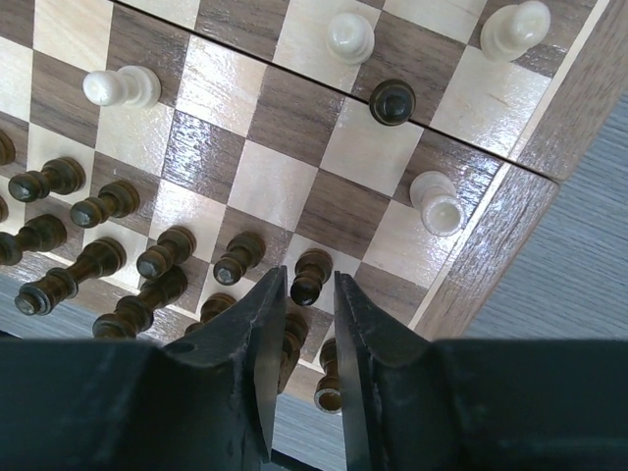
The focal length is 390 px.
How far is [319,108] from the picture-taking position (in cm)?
14.1

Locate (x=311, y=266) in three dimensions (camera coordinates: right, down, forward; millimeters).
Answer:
(-2, 12, 154)

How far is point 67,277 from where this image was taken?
14.9 centimetres

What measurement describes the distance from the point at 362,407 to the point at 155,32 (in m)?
0.144

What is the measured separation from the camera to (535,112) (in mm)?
131

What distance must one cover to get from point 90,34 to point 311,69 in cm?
8.6

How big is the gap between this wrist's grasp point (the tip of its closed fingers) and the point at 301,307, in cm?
2.8

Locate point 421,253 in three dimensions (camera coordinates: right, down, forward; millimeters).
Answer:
(43, 7, 155)

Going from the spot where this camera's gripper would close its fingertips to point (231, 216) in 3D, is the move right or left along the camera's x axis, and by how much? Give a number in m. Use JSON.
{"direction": "left", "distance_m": 0.033}

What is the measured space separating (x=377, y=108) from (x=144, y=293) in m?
0.117

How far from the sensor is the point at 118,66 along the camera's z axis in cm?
14.7

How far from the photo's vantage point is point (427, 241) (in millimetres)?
153

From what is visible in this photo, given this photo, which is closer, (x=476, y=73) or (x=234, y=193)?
(x=476, y=73)

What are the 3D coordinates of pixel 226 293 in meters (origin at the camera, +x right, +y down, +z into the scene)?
(-0.041, 0.027, 0.177)

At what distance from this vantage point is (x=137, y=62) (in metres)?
0.145

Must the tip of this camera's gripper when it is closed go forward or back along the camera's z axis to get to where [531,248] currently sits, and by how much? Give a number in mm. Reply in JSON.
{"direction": "forward", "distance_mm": 23}

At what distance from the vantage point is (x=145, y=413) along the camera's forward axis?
1.50 inches

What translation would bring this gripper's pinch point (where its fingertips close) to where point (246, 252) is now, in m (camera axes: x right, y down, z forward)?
(-0.025, -0.011, 0.005)

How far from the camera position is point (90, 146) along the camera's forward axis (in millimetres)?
161

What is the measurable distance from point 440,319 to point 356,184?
0.069 metres

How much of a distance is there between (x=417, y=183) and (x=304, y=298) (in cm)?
5.9

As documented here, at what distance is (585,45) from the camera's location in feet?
0.399

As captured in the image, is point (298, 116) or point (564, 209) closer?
point (298, 116)

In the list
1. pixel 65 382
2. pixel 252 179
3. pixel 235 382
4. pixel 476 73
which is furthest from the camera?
pixel 252 179

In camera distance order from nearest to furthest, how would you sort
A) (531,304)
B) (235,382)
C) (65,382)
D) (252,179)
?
(65,382) < (235,382) < (252,179) < (531,304)

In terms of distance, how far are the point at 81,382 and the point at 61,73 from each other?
16.4 cm
